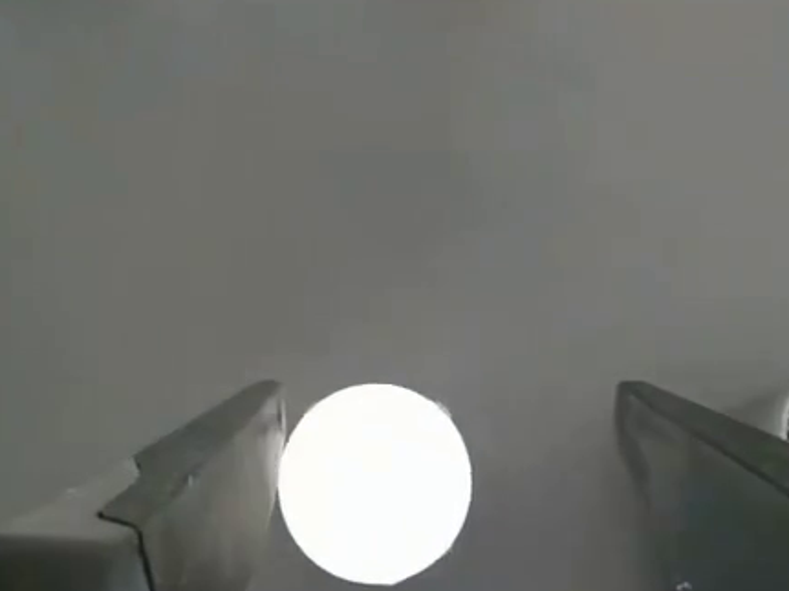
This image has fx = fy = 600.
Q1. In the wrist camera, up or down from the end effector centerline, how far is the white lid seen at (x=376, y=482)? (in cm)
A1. 2.8 down

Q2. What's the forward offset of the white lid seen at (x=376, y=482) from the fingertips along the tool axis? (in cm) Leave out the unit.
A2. 1.6

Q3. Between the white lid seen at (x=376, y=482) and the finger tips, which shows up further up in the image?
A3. the finger tips

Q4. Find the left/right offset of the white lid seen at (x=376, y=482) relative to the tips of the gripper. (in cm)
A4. 1.5 to the left

